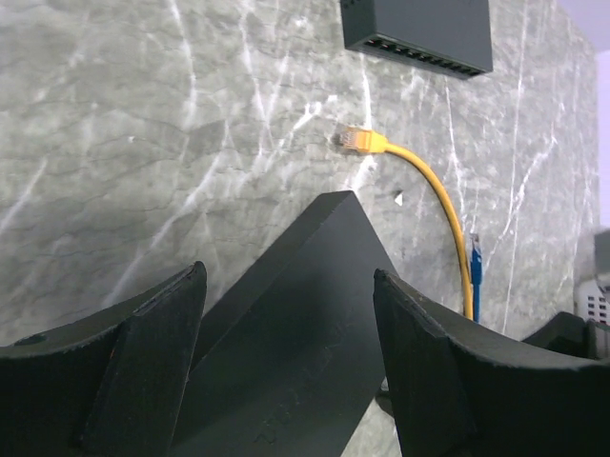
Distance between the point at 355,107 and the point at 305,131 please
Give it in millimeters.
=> About 49 mm
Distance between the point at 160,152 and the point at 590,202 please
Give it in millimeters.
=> About 702 mm
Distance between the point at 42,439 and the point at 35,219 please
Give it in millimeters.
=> About 92 mm
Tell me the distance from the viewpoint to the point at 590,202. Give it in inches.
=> About 24.0 in
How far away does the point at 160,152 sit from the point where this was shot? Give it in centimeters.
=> About 15.7 cm
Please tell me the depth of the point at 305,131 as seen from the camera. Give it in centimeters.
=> About 20.9 cm
